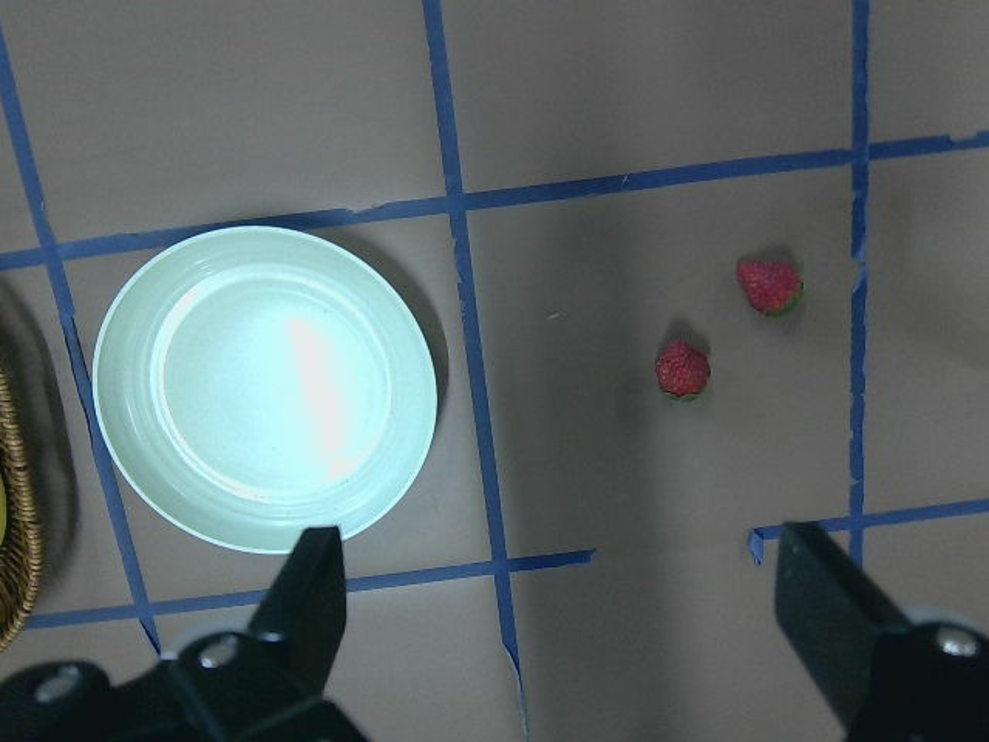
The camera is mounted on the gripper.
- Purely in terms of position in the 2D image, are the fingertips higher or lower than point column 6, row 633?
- Higher.
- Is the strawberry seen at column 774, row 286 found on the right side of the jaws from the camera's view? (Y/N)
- Y.
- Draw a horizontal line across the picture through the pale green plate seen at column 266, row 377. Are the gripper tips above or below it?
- Below.
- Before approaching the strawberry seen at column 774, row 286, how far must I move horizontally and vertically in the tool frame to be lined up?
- Right: 0.136 m, then up: 0.031 m.
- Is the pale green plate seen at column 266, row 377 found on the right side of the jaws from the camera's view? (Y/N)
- N.
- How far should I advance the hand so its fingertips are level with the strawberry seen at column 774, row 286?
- 0.269 m.
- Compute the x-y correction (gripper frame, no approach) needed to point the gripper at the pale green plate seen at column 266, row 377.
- Left: 0.163 m, then down: 0.025 m.
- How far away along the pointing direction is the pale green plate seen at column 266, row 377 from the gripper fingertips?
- 0.275 m.
